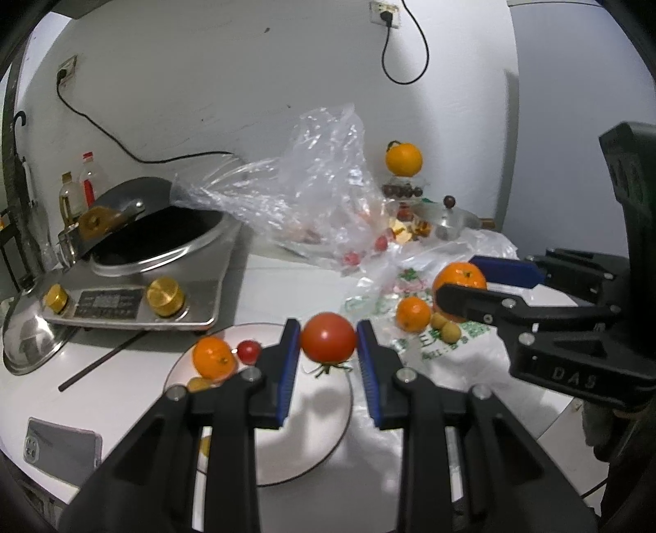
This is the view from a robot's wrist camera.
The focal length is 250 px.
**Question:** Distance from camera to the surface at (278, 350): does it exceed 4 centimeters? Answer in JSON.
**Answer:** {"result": true}

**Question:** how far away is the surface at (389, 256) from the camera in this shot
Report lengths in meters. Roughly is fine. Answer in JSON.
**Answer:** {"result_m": 0.35}

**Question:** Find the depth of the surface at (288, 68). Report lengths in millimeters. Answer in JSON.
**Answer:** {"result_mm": 495}

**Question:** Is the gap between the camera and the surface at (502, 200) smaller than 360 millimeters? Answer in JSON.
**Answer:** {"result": false}

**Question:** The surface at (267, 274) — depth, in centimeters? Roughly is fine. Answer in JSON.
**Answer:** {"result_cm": 42}

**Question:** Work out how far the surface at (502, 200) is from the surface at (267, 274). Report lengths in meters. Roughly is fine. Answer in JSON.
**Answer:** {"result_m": 1.01}

